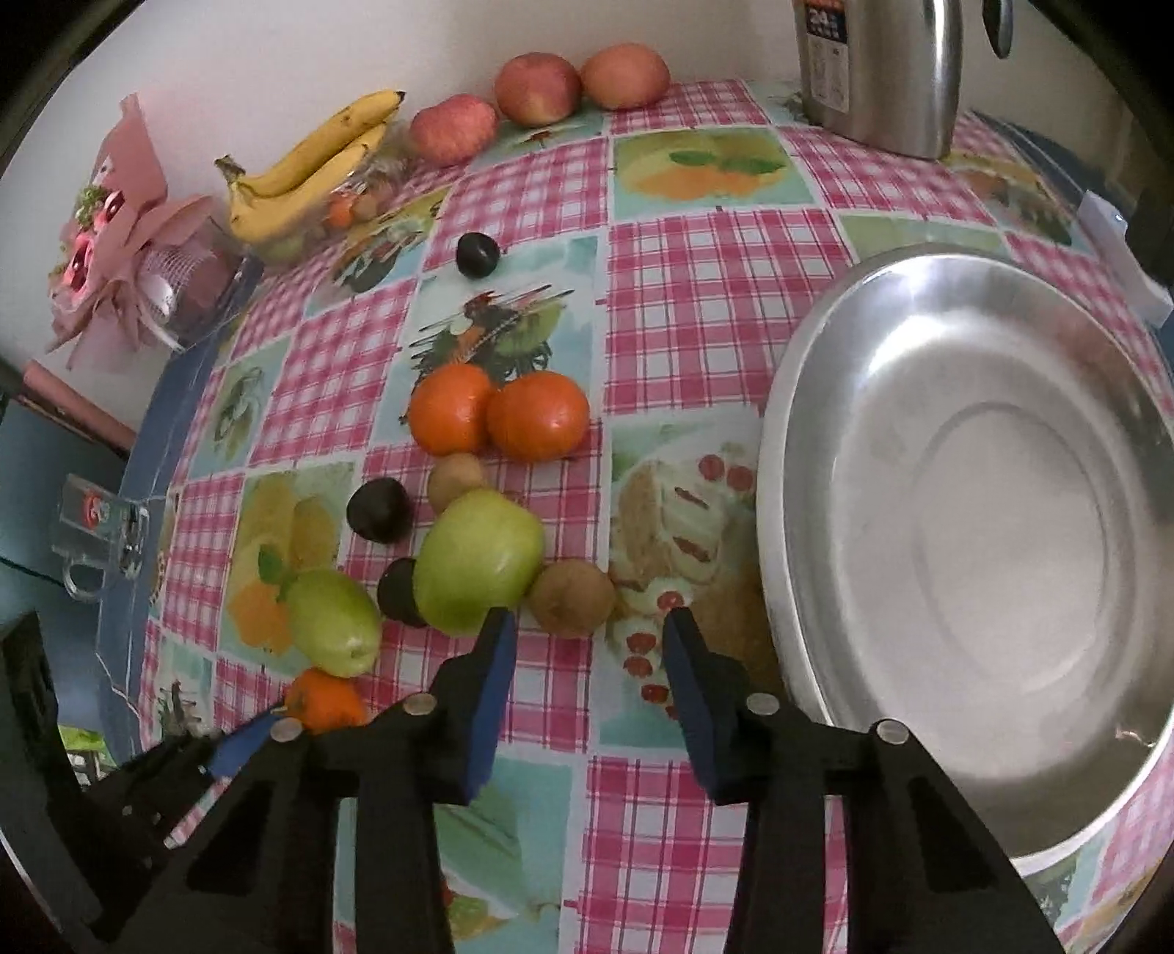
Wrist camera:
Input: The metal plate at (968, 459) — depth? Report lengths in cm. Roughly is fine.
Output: 12 centimetres
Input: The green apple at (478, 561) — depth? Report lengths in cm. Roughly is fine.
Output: 13 centimetres
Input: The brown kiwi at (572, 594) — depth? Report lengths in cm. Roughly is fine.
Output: 13 centimetres
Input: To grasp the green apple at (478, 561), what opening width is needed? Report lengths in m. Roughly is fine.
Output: 0.04 metres
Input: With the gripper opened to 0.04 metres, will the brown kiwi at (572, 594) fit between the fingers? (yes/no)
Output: yes
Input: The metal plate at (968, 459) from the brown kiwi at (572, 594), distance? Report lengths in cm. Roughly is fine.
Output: 16 centimetres
